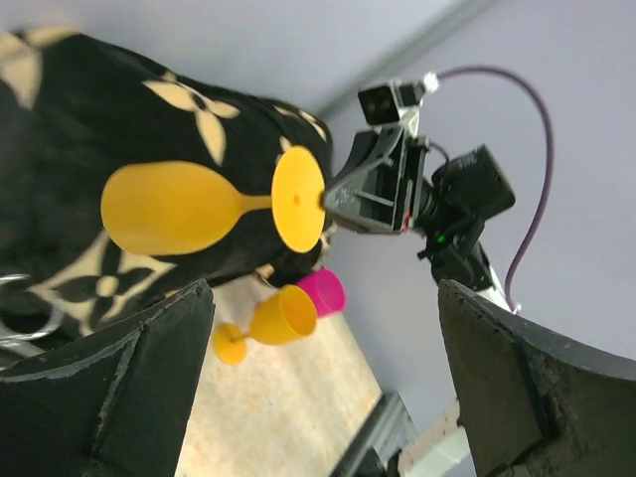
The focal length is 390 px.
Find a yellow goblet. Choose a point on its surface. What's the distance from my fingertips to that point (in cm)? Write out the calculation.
Where the fingertips would meet: at (325, 289), depth ~ 14.9 cm
Yellow goblet: at (283, 307), depth ~ 62.3 cm
Forward = object depth - fingertip depth = 62.3 - 14.9 = 47.4 cm
Right of the fingertips ~ -6.4 cm
Down from the fingertips ~ 9.0 cm
Distance = sqrt(forward**2 + right**2 + down**2) = sqrt(47.4**2 + (-6.4)**2 + 9.0**2) = 48.7 cm
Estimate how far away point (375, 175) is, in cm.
35.6
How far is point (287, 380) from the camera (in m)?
0.748
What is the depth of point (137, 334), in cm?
9.3
